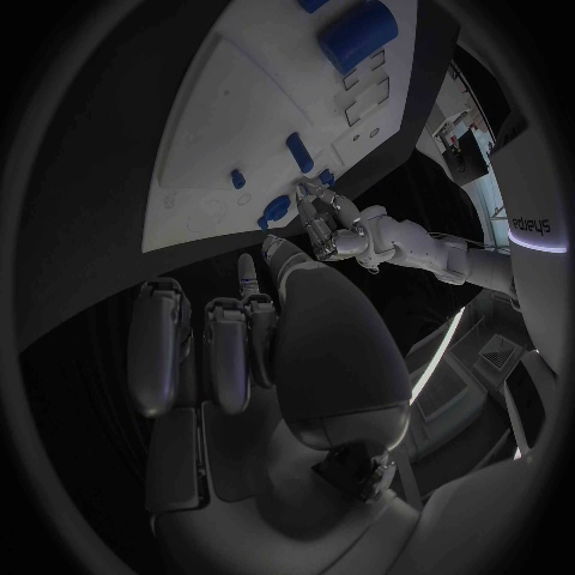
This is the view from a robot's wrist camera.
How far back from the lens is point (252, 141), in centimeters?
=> approximately 13cm
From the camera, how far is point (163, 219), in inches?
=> approximately 6in
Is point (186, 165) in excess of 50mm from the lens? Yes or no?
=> yes
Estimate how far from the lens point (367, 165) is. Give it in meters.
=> approximately 0.39m
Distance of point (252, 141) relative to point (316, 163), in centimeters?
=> approximately 16cm
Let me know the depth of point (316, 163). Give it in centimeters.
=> approximately 24cm
